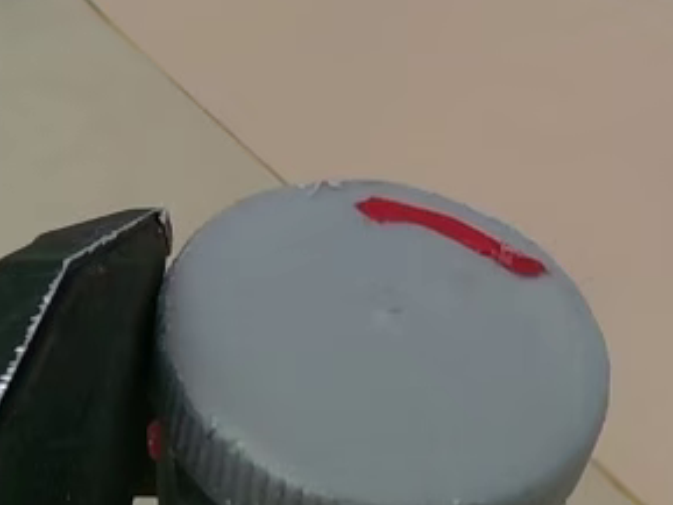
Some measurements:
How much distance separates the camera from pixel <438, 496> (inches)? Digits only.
2.9

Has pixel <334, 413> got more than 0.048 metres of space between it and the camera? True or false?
True

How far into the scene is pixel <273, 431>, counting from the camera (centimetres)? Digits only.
7.7

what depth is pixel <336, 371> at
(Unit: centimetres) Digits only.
8.2

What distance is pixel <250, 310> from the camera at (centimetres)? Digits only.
8.8

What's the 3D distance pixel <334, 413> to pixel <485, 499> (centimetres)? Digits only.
1.4

